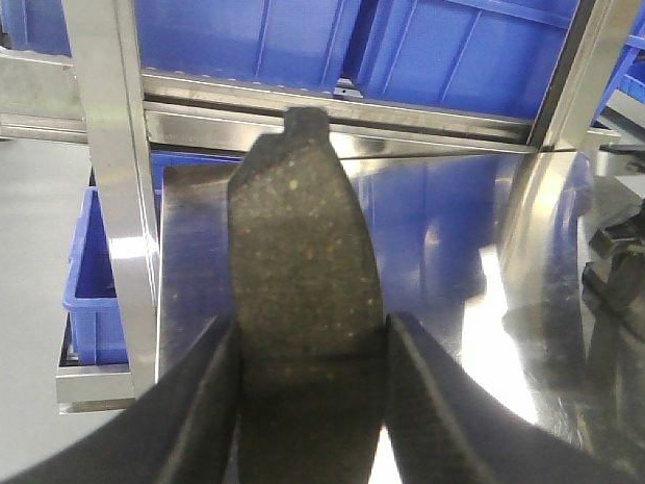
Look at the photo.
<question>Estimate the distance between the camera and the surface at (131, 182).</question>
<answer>~61.9 cm</answer>
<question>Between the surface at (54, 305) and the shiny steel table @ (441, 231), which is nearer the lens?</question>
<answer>the shiny steel table @ (441, 231)</answer>
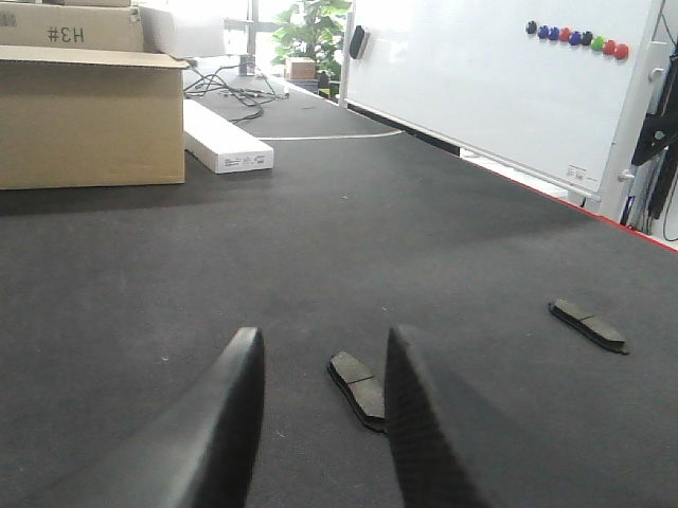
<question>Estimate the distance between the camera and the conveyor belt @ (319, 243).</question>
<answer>~85.4 cm</answer>
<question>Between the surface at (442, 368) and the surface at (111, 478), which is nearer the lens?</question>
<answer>the surface at (111, 478)</answer>
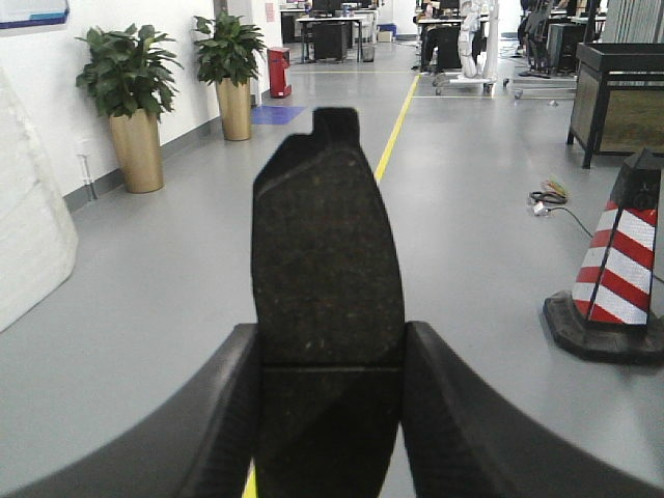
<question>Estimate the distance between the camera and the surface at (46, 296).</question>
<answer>~221.2 cm</answer>
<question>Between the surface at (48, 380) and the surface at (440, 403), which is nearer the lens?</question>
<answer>the surface at (440, 403)</answer>
